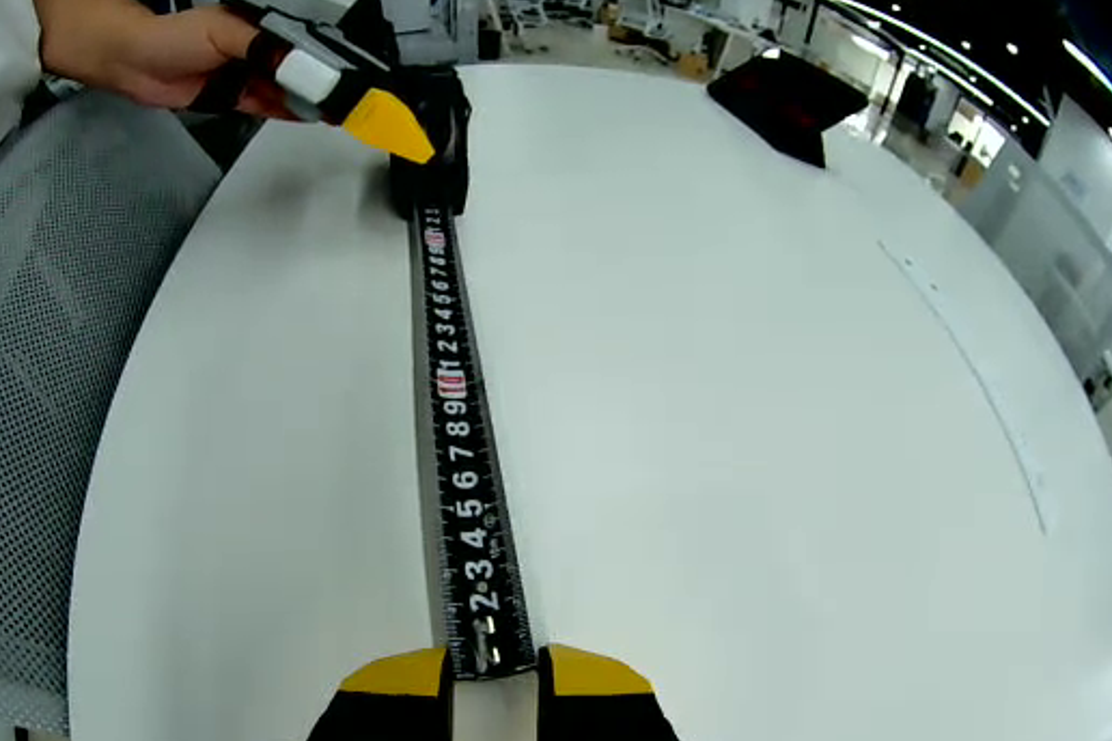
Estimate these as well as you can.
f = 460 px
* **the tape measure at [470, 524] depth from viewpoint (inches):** 5.7
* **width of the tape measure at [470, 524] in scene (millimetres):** 26
